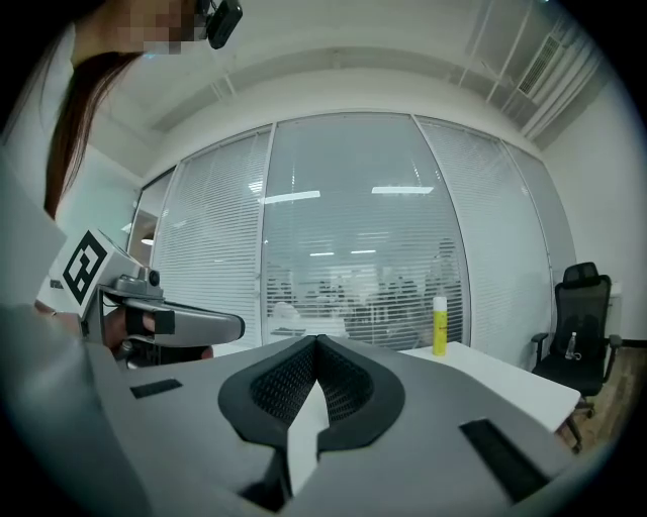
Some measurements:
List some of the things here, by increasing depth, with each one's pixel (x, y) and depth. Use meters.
- yellow bottle: [440, 315], 0.488 m
- white window blind: [361, 233], 0.709 m
- white window blind: [206, 237], 0.821 m

